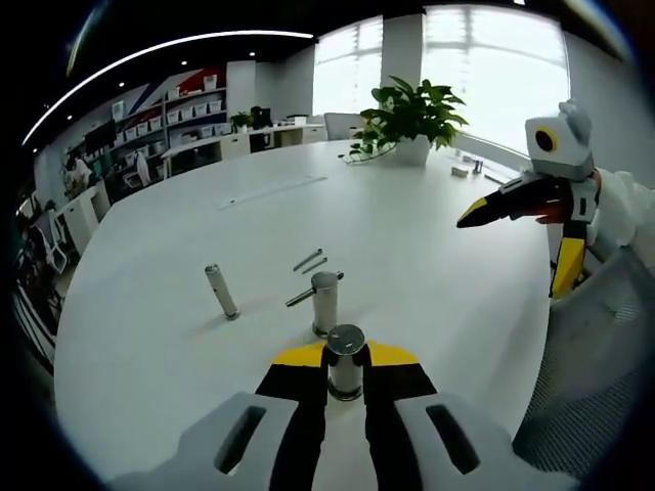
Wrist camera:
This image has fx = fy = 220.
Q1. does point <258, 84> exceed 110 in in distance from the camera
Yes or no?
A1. Yes

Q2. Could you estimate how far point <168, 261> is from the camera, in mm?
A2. 260 mm

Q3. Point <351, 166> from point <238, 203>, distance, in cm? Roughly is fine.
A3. 40 cm

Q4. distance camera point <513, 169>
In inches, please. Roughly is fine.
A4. 61 in

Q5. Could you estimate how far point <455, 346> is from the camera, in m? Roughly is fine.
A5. 0.18 m

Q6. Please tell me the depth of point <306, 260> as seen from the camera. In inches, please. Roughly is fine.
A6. 11 in

